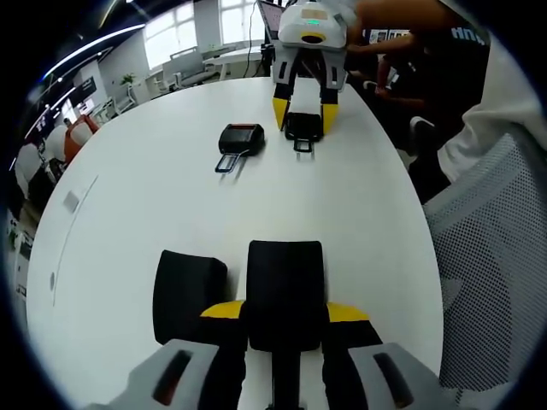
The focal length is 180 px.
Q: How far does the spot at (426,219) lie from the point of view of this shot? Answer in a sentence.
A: From the viewpoint of this photo, the spot at (426,219) is 16.3cm away.
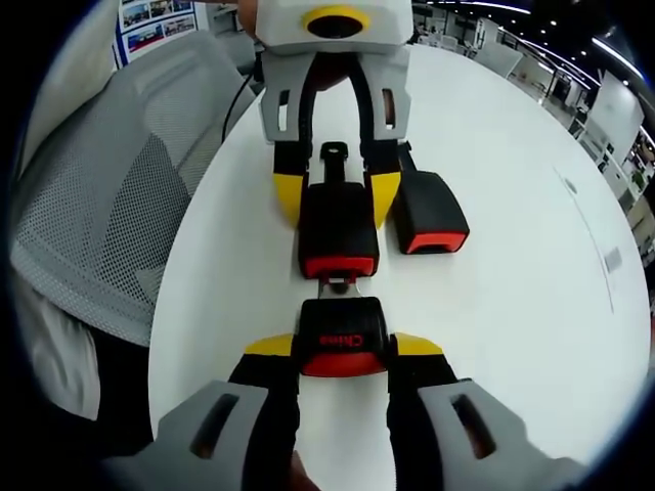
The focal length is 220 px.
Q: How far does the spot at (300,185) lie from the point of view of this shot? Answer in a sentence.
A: From the viewpoint of this photo, the spot at (300,185) is 13.9cm away.
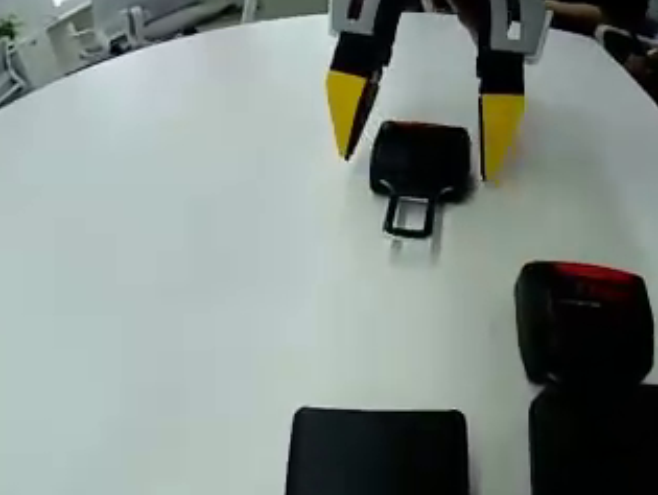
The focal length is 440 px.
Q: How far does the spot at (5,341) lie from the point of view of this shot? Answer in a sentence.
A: From the viewpoint of this photo, the spot at (5,341) is 19.4cm away.
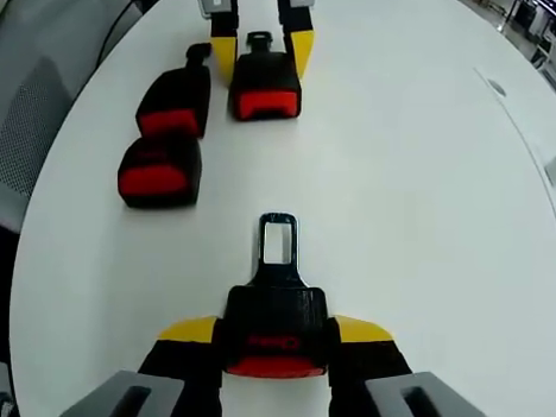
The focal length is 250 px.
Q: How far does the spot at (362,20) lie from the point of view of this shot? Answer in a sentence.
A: From the viewpoint of this photo, the spot at (362,20) is 32.9cm away.
